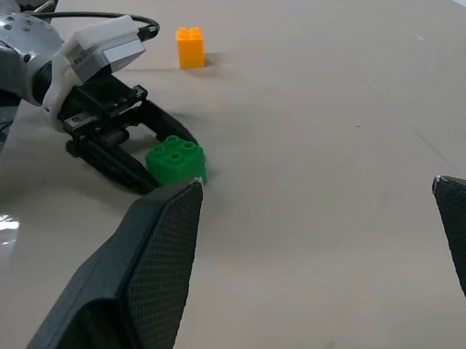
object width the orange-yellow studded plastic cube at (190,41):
0.03m
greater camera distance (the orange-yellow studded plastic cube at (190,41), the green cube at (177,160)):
the orange-yellow studded plastic cube
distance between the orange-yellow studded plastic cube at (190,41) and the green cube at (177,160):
0.23m
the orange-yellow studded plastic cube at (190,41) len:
0.05m
